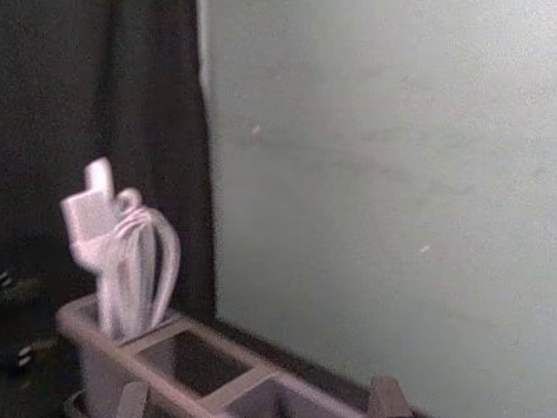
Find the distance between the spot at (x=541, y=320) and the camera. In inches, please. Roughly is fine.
30 in.
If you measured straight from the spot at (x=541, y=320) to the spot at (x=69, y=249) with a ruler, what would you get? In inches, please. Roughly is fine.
28 in.
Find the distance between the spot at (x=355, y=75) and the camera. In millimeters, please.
822 mm.
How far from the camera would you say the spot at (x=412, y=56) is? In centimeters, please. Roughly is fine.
76 cm.
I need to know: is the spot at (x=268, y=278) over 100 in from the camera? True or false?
False.
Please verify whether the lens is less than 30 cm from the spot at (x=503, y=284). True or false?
False.
